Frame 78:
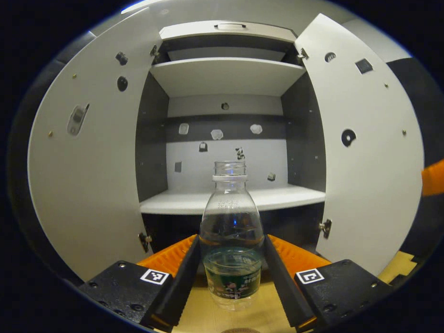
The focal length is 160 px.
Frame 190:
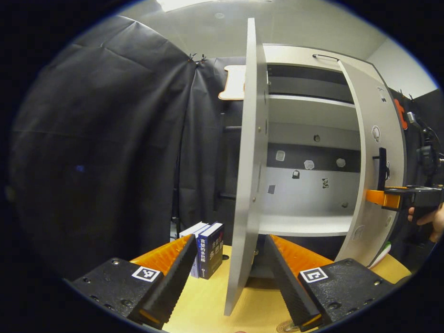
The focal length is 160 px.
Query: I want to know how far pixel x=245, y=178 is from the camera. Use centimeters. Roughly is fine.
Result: 15cm
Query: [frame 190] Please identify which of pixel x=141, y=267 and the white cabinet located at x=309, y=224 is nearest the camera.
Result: Pixel x=141, y=267
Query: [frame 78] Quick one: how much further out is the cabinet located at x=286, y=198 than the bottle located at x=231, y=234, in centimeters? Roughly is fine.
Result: 25cm
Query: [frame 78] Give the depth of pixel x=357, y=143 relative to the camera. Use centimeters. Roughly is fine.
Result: 21cm
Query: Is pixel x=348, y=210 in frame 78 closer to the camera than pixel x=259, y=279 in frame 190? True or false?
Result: True
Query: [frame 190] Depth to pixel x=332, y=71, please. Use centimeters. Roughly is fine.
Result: 34cm
